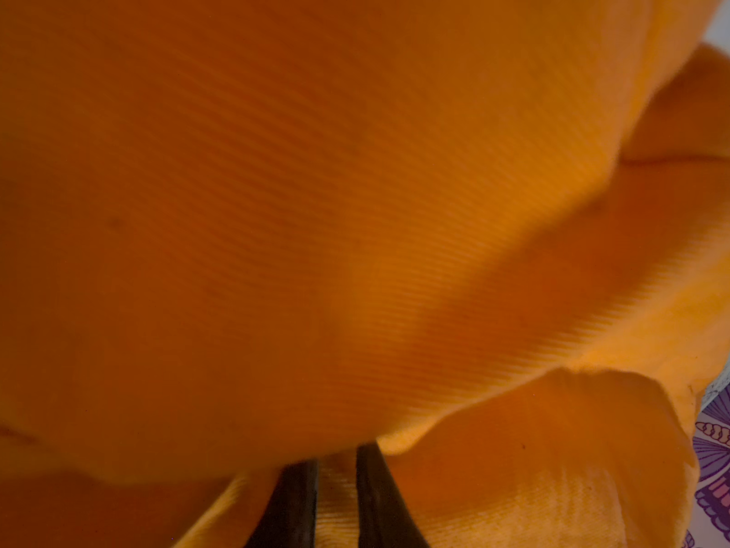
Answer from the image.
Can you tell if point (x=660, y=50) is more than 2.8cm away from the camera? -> Yes.
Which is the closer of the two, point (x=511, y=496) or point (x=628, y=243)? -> point (x=628, y=243)
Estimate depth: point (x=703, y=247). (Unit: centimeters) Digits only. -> 6.9
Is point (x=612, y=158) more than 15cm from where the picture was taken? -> No.
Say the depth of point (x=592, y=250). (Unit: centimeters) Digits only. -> 6.9
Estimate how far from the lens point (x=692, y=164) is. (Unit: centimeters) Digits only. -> 7.1
